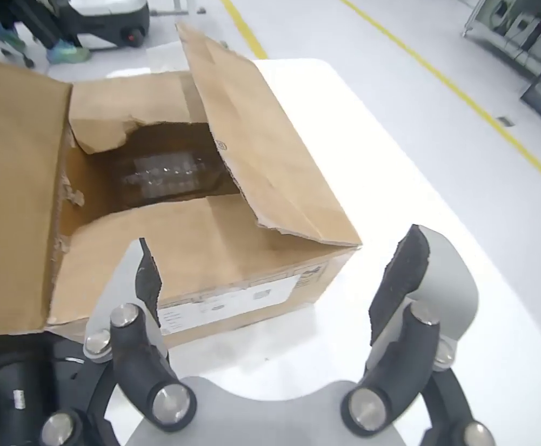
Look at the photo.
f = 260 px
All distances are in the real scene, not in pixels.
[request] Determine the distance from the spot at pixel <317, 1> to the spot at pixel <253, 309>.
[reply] about 334.6 cm
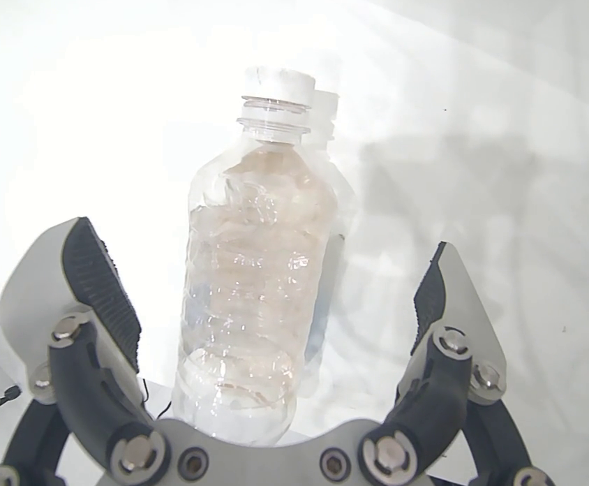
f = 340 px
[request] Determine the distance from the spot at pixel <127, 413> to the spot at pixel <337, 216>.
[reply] about 13.5 cm
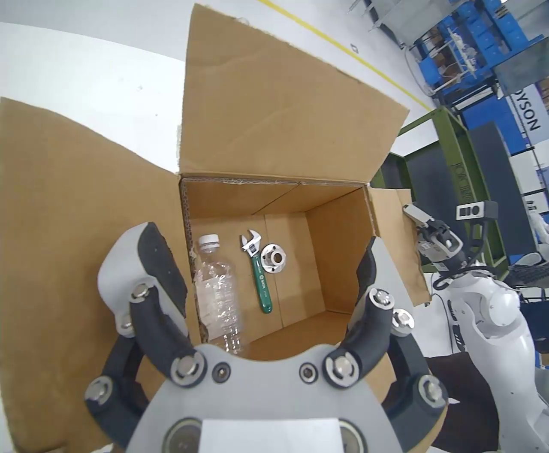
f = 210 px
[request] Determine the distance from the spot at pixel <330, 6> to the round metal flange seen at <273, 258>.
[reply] about 349.5 cm
